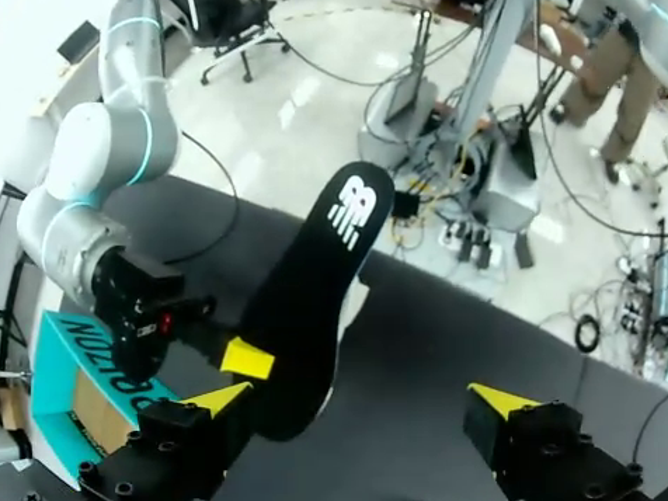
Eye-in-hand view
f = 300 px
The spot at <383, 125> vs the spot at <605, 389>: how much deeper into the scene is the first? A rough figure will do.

I'd say 72 centimetres.

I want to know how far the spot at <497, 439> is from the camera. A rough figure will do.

6 centimetres or so.

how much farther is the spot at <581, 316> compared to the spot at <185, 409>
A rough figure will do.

The spot at <581, 316> is 99 centimetres farther back.

